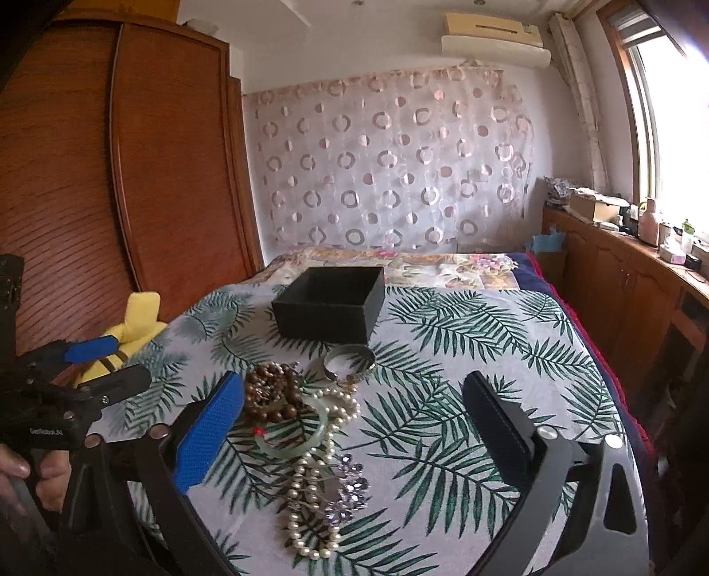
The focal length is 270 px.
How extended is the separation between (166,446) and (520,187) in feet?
7.618

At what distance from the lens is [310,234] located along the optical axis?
2.323 m

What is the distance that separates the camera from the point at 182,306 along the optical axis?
1009 millimetres

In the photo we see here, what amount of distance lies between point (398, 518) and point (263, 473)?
0.381 ft

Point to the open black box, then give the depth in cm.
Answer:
(330,306), 32.3 cm

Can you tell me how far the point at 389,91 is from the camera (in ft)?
5.374

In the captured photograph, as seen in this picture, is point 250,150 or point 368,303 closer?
point 368,303

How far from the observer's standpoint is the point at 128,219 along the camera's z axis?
69.5cm

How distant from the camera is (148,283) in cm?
82.2

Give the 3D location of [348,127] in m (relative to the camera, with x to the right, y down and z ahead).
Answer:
(-0.039, -1.345, 1.848)

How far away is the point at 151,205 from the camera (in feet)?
2.607

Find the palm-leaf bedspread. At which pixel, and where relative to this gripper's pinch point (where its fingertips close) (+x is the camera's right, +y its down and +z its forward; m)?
(465, 337), offset (0.142, 0.013, 0.196)

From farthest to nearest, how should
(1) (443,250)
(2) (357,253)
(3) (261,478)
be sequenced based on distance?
(1) (443,250) → (2) (357,253) → (3) (261,478)

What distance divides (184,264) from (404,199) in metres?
1.642

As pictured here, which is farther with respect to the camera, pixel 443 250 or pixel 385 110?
pixel 443 250

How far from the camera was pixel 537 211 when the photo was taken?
1752mm

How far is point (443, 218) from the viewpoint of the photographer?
2015mm

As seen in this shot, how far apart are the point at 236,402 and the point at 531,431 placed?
4.32 inches

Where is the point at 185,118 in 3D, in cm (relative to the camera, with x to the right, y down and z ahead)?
(-75.2, -81.1, 84.9)
